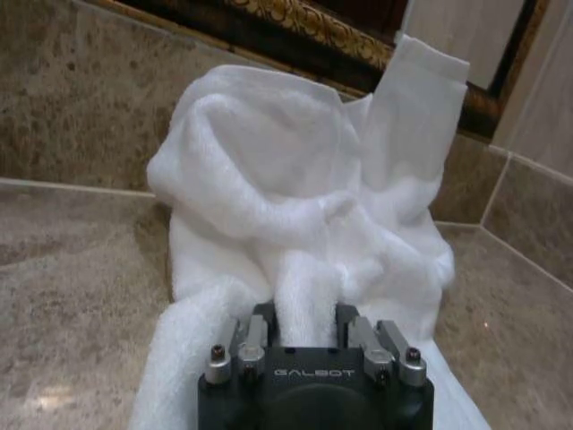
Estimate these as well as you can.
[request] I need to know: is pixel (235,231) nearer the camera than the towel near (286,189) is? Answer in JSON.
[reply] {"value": true}
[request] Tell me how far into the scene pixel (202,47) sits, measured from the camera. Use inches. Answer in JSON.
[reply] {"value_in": 10.5}
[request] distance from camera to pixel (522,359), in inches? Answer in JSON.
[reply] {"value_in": 10.8}
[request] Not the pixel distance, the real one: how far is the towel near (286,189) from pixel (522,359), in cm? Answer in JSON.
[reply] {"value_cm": 25.5}
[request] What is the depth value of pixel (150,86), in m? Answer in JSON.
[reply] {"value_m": 0.259}
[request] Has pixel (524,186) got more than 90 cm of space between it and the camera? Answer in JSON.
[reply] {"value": false}
